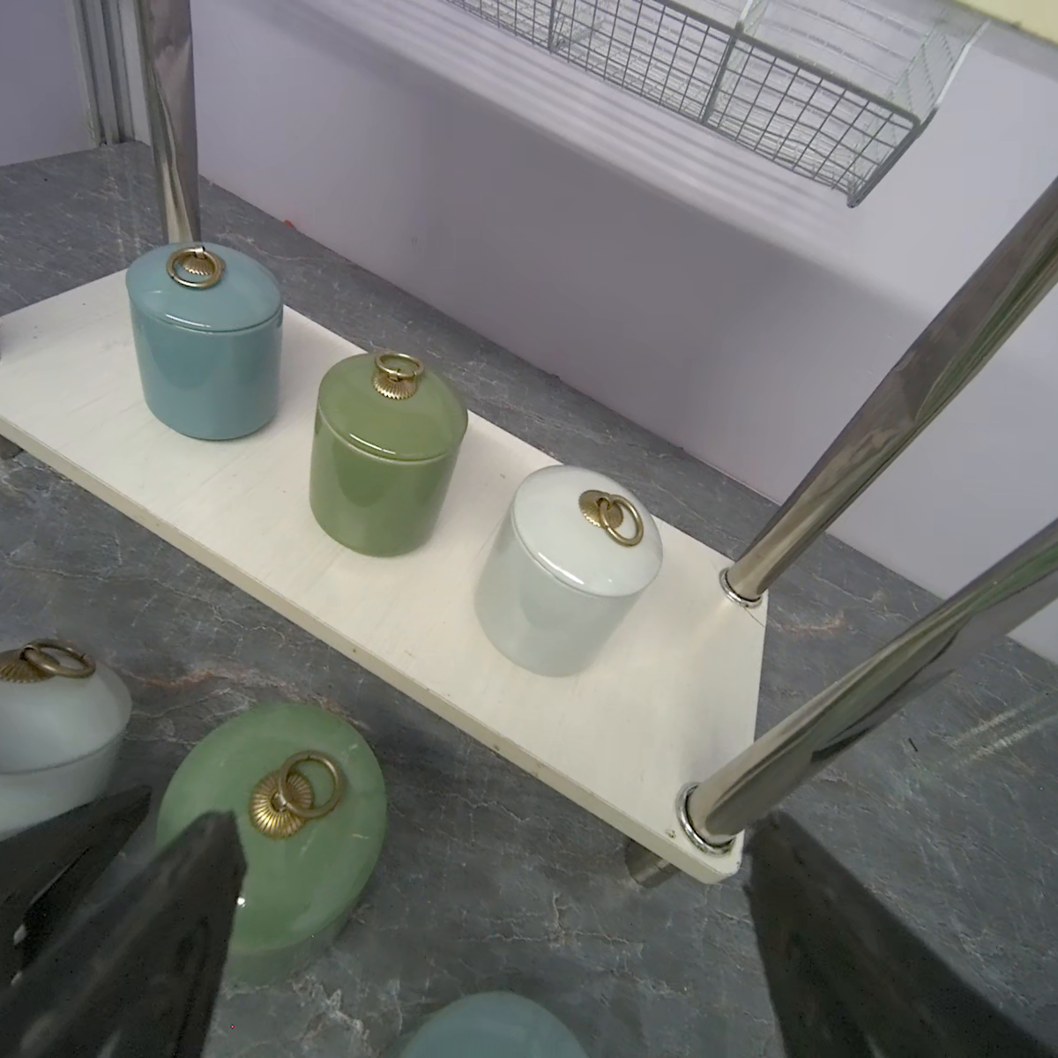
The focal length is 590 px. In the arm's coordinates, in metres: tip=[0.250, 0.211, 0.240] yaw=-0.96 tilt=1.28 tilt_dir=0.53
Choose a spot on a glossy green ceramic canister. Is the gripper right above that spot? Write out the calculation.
Glossy green ceramic canister: at (295, 878)
Going straight down, the gripper lands at: (346, 1049)
Gap right in the picture ≈ -0.032 m
Gap up in the picture ≈ 0.032 m
Picture right, in the arm's axes = (cos(yaw), sin(yaw)) = (cos(-0.96), sin(-0.96)) = (0.574, -0.819)
Picture up, in the arm's axes = (-sin(yaw), cos(yaw)) = (0.819, 0.574)
Move = gap right × picture right + gap up × picture up = -0.032 × (0.574, -0.819) + 0.032 × (0.819, 0.574) = (0.008, 0.045) m
Goal = tip + move = (0.250, 0.211) + (0.008, 0.045) = (0.258, 0.256) m
Length of the move = √(0.008² + 0.045²) = 0.046 m
Lined up (within 0.02 m)? 0.046 ≥ 0.02, so no
